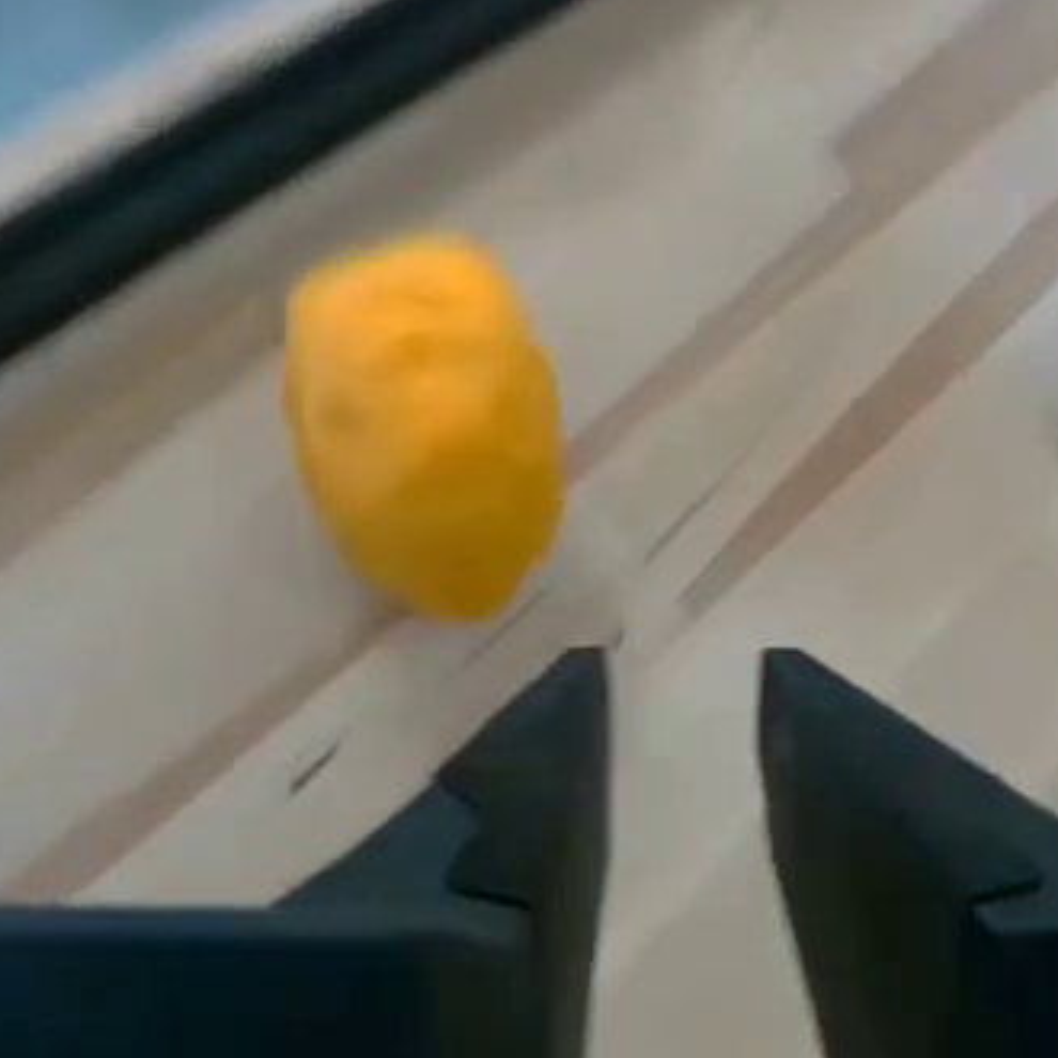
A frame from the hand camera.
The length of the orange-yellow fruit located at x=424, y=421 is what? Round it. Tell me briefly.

0.07 m end to end.

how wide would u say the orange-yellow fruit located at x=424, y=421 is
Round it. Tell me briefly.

0.05 m

